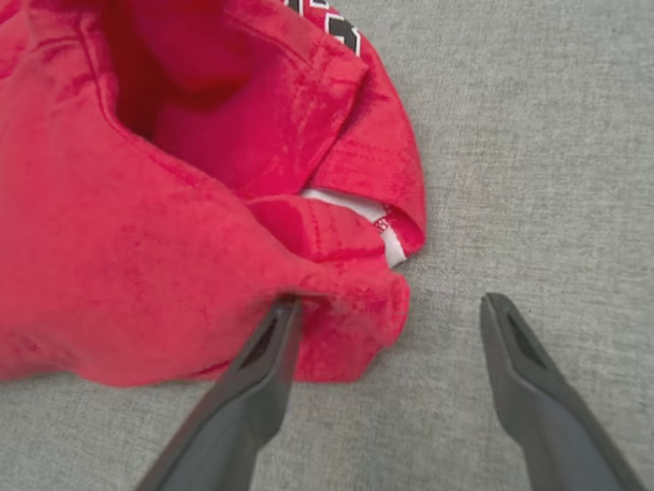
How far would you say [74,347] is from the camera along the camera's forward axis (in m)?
0.119

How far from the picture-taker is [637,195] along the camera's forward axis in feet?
0.347

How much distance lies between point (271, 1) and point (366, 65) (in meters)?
0.031

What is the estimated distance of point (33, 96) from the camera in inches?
4.56

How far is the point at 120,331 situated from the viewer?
0.113 meters

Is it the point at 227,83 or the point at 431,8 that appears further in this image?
the point at 431,8

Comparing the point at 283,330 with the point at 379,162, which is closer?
the point at 283,330

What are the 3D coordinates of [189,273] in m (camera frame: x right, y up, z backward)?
(-0.030, -0.006, -0.101)

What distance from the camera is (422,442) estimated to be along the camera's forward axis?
0.103m

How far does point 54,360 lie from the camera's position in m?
0.129

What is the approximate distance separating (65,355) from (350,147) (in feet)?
0.312

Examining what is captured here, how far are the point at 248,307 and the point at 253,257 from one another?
1.2 cm

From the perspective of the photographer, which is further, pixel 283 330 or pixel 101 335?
pixel 101 335

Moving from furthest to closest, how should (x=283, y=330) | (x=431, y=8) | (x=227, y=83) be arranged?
(x=431, y=8)
(x=227, y=83)
(x=283, y=330)

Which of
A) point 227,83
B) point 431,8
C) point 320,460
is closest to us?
point 320,460

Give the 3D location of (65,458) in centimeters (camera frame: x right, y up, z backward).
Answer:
(-8.3, -6.8, -14.8)

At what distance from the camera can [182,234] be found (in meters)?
0.100

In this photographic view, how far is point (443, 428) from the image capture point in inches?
4.03

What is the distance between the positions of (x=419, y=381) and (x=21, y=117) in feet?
0.385

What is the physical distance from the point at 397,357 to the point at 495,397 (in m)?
0.032

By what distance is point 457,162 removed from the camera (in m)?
0.131

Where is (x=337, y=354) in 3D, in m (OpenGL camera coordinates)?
(0.003, -0.027, -0.109)

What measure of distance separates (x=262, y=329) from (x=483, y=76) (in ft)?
0.360
